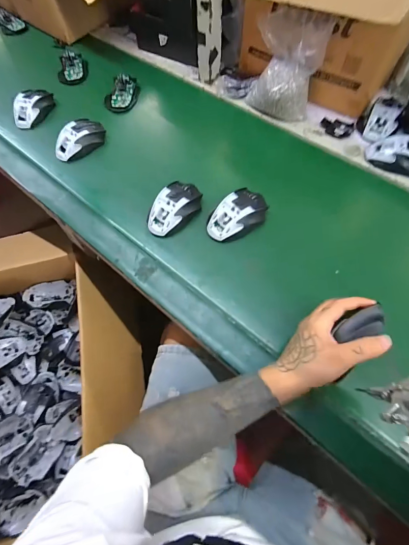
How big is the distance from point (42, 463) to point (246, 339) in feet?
1.660

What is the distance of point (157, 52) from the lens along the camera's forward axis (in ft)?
2.423

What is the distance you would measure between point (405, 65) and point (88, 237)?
0.720 meters

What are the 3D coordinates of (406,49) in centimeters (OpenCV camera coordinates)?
(40.3, -44.7, 60.3)

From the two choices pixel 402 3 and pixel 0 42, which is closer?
pixel 402 3

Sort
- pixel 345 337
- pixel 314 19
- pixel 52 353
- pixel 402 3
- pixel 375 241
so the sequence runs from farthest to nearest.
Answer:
pixel 52 353 → pixel 375 241 → pixel 314 19 → pixel 402 3 → pixel 345 337

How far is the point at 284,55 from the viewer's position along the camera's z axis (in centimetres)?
57.7

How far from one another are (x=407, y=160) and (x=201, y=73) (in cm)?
47.2

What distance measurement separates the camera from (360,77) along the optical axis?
567mm

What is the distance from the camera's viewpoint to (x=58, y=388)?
2.215 feet

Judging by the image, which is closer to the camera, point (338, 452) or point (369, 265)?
point (338, 452)

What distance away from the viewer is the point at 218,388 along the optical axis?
37.2cm

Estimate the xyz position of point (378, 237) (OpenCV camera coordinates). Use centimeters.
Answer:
(35.8, -7.3, 63.4)

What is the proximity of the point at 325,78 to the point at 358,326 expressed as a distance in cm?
51.1

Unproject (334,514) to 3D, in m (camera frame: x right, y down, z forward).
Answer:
(0.195, 0.363, 0.472)

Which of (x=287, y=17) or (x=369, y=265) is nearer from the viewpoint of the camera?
(x=287, y=17)

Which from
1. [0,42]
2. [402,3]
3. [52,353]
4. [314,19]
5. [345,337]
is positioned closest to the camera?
[345,337]

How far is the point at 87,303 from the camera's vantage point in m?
0.613

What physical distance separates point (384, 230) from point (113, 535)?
64.9cm

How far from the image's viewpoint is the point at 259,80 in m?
0.601

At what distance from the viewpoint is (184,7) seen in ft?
2.001

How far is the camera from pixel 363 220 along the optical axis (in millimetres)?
652

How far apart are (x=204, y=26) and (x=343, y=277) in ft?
2.012
